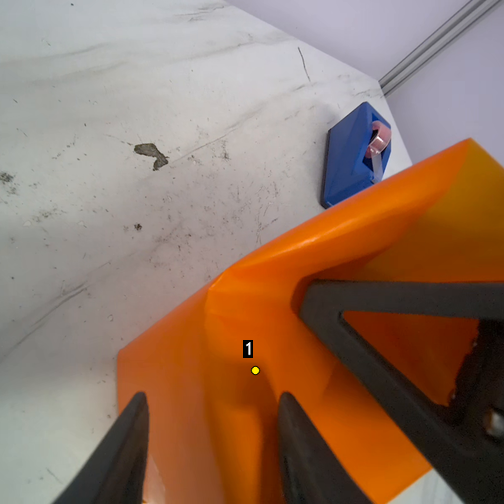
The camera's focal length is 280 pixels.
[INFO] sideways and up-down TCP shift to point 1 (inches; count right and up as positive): +0.6, +0.3
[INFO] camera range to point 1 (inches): 3.9
